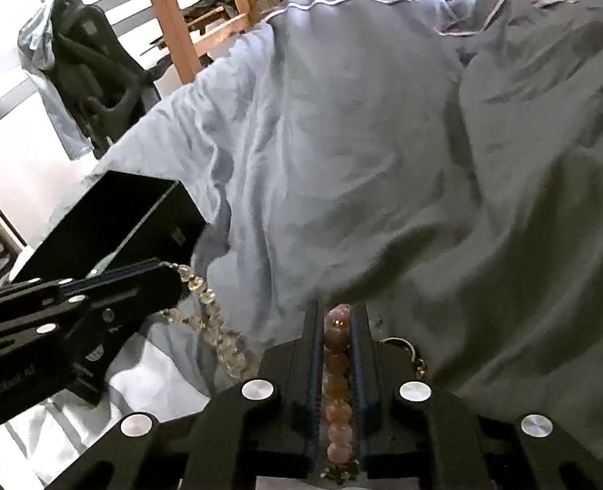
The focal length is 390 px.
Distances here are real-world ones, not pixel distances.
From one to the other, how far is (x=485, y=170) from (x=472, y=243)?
3.7cm

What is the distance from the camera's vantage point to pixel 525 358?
0.121 meters

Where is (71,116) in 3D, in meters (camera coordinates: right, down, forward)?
(-0.907, -0.480, 1.277)

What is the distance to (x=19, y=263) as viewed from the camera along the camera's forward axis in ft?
1.164

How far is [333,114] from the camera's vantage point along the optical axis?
0.316m

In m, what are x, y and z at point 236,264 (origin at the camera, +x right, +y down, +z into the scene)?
(-0.045, 0.014, 0.270)

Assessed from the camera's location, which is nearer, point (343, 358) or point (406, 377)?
point (406, 377)

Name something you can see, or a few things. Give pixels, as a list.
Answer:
- pink bead bracelet (339, 382)

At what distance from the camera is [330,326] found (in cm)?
11.9

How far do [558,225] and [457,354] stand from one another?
7.0 centimetres

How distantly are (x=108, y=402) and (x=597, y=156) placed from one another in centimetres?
30.4

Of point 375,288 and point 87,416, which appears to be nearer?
point 375,288

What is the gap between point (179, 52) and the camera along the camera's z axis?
2.316 feet

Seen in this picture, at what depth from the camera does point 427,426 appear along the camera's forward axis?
69 mm

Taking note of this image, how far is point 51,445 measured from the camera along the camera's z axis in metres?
0.209

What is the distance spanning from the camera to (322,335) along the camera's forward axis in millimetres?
103

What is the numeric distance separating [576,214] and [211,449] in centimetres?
13.8

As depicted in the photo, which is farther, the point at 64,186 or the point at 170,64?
the point at 64,186
